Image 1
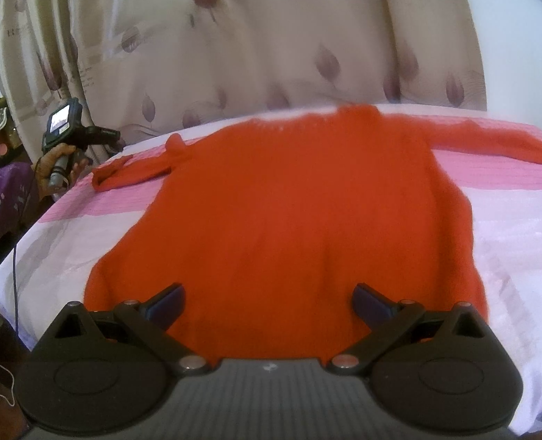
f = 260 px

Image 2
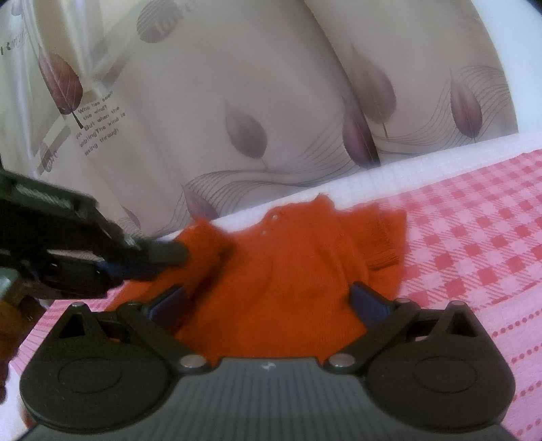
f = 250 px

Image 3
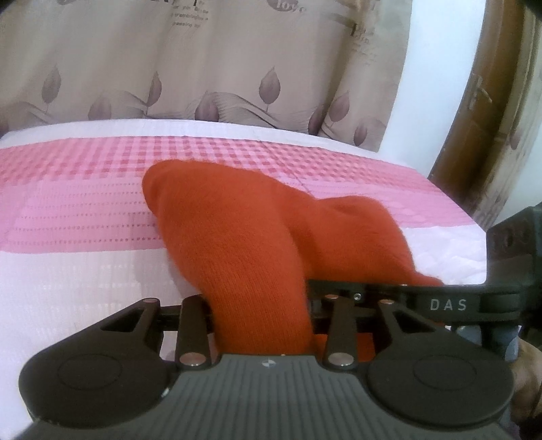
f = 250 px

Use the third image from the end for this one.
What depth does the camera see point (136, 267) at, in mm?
Approx. 220 millimetres.

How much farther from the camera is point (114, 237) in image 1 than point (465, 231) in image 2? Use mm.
132 millimetres.

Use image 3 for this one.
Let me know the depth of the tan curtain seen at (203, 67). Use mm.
Approx. 434 millimetres.

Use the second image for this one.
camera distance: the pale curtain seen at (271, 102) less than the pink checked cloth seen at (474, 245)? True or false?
False.

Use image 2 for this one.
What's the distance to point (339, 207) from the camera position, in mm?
Approx. 263 millimetres.

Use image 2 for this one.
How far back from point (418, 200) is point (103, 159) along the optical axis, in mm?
Approx. 162 millimetres.

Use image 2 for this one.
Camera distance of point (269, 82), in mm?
Approx. 289 millimetres.

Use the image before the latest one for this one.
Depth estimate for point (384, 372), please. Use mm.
Approx. 49 millimetres.

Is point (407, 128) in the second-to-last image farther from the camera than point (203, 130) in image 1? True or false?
False.

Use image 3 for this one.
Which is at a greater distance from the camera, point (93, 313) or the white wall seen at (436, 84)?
The white wall seen at (436, 84).

